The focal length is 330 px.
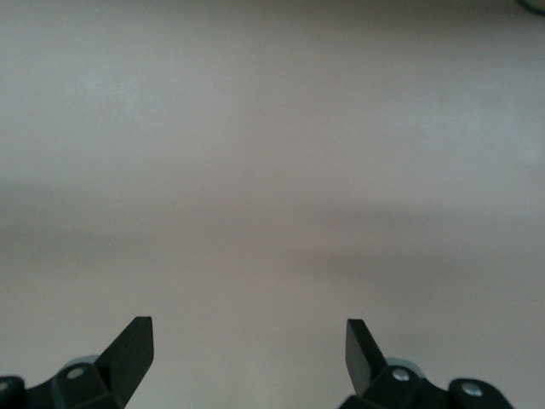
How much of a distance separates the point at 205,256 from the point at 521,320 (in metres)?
0.595

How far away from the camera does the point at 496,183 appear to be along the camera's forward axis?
55.7cm

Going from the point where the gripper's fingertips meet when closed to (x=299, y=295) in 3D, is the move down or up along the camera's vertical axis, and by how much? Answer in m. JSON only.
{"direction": "down", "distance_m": 0.101}

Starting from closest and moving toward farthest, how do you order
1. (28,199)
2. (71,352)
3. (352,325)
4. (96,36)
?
(352,325) → (96,36) → (28,199) → (71,352)

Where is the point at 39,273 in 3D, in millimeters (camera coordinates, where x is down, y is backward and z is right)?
(120, -574, -414)

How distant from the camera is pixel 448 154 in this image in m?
0.546

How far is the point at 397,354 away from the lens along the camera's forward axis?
2.032 feet

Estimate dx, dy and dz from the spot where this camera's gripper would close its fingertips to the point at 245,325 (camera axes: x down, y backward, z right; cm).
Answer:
(16.0, -43.9, -4.2)

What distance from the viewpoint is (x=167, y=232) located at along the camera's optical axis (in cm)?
56.4

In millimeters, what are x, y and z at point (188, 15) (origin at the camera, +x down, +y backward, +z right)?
(-289, -497, -131)

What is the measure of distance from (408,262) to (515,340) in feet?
0.884

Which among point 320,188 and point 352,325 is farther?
point 320,188

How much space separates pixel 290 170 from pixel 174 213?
0.683ft

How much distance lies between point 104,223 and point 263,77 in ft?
1.186

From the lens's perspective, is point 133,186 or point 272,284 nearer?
point 133,186

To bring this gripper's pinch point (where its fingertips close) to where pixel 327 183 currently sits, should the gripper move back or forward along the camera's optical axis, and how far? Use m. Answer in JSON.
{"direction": "forward", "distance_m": 0.389}

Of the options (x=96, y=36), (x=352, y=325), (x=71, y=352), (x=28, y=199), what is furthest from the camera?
(x=71, y=352)

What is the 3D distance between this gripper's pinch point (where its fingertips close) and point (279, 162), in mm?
403

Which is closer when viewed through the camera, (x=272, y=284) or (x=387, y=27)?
(x=387, y=27)

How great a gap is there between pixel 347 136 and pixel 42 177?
510 mm

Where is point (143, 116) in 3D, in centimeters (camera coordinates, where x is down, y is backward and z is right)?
(-14.3, -52.6, -21.0)

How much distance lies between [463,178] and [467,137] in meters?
0.068

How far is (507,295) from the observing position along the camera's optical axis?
0.598 meters

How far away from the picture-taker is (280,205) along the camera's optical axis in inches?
21.99

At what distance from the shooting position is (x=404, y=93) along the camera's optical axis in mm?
525

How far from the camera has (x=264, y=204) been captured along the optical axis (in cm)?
55.8

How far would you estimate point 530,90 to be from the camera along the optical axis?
528 mm
